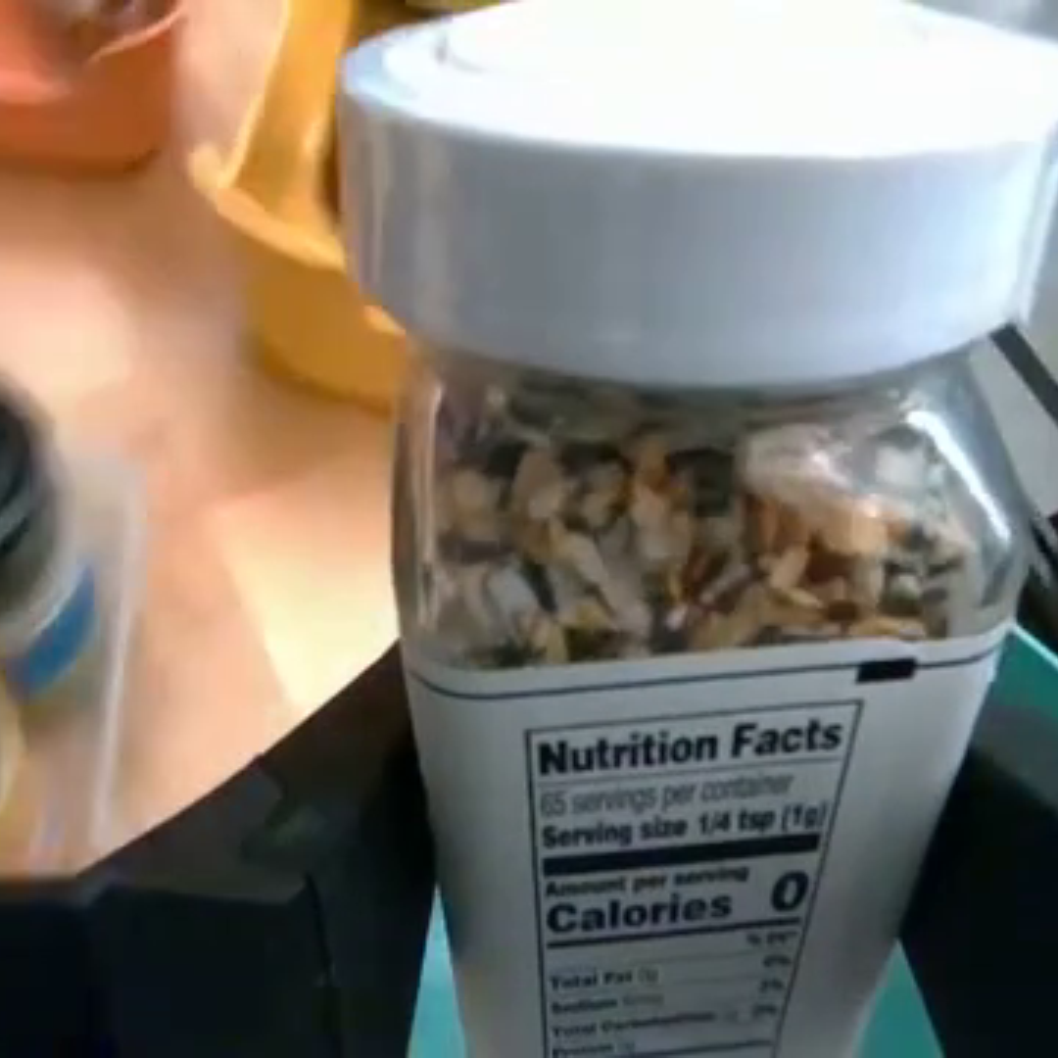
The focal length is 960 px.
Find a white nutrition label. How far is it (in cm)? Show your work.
Location: (686, 803)
Opposite edges: (537, 894), (819, 878)
Apparent span = √((819 − 537)² + (894 − 878)²) = 282 px
Real span ≈ 2.2 cm
Distance = focal length × real span ÷ apparent span = 960 × 2.2 ÷ 282 = 7.5 cm
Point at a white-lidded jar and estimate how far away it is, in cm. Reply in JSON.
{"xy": [700, 201], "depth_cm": 5.0}
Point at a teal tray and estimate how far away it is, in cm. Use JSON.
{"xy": [1038, 674], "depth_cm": 24.2}
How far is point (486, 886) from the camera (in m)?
0.076
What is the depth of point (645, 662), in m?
0.064
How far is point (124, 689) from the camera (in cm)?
25.3
